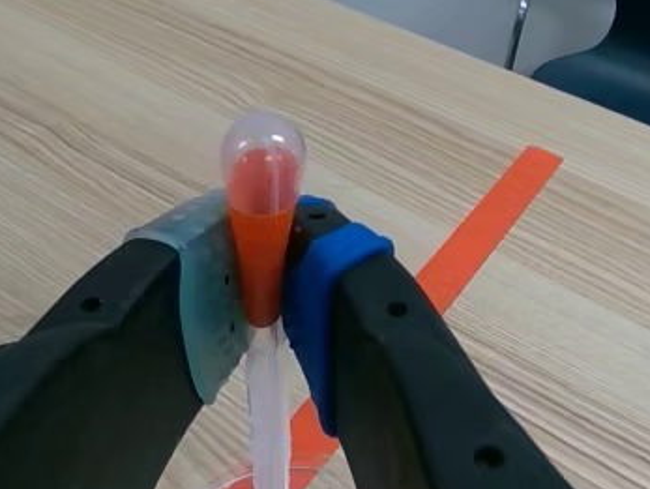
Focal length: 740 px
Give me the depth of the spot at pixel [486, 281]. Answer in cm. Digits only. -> 32.3
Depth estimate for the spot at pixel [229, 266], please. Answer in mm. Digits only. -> 112
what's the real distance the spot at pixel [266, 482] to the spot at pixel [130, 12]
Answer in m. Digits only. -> 0.394
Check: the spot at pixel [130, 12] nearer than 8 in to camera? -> No.
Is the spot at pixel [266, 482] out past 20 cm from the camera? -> No.
